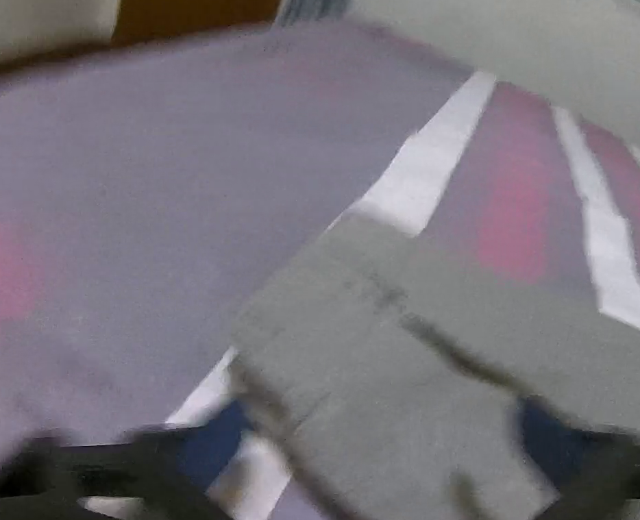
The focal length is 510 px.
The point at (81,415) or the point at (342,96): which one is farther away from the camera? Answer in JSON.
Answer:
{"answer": "point at (342,96)"}
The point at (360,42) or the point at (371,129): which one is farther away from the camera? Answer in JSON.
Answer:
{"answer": "point at (360,42)"}
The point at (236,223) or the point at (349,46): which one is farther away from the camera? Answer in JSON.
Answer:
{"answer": "point at (349,46)"}
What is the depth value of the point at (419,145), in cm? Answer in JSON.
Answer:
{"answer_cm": 47.8}
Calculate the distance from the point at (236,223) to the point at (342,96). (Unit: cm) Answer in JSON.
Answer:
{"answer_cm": 30.8}
